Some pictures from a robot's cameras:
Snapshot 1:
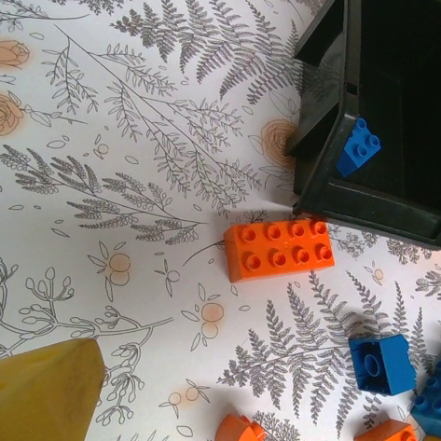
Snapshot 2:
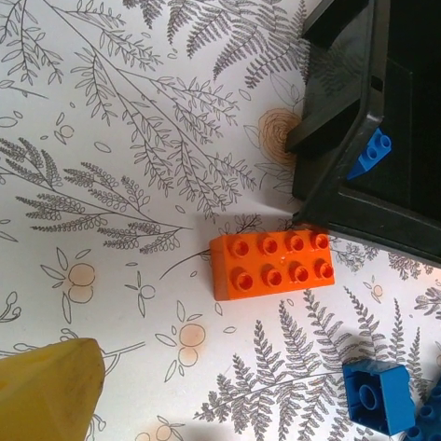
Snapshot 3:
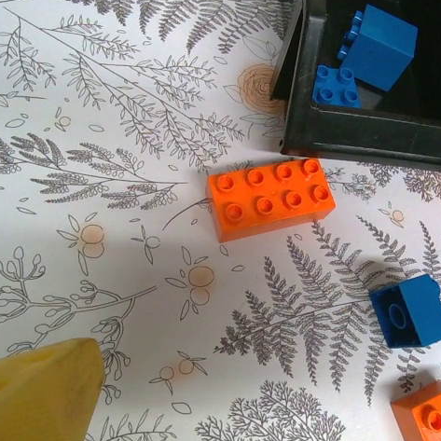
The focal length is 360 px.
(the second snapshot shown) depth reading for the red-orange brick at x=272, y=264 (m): 0.19
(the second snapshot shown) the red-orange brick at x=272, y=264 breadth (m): 0.03
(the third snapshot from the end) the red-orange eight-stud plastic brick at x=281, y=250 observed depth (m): 0.22
